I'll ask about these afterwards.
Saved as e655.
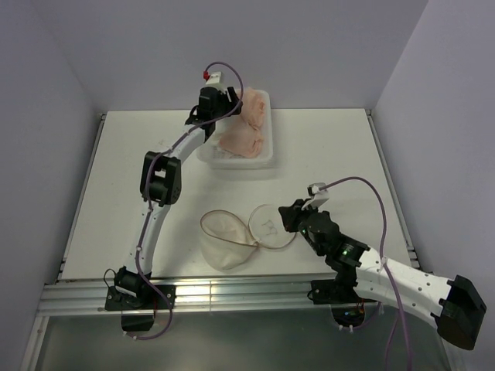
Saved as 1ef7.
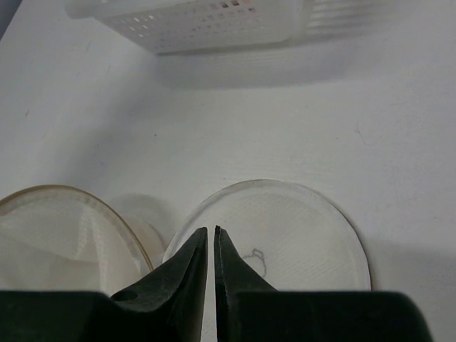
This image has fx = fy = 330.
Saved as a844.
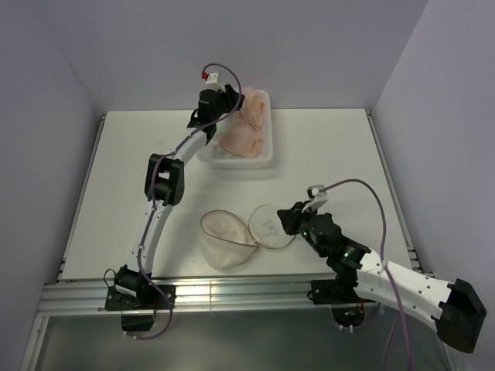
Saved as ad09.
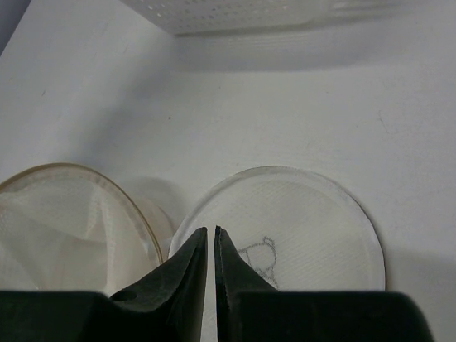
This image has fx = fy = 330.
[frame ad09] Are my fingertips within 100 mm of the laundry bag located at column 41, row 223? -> Nope.
